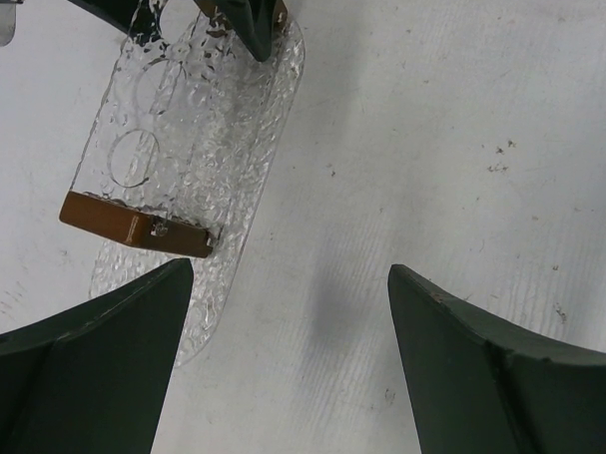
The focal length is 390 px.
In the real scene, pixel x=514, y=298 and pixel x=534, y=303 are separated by 1.0 centimeters, point to point.
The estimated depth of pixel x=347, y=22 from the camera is 27.7 centimeters.
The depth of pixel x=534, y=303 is 21.5 centimeters.
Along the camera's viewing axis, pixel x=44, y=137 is 35.1 centimeters out.
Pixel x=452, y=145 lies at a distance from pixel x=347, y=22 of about 11.8 centimeters.
